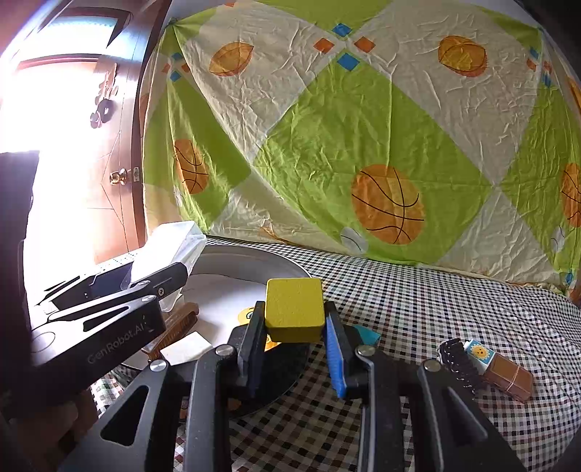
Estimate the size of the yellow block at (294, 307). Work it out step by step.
Real span ~ 3.4 cm
Opposite edges: (294, 278), (294, 342)
Span in pixels = 342 - 278 = 64 px
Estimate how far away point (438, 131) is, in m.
0.317
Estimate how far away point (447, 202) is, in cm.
35.5
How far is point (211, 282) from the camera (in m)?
0.351
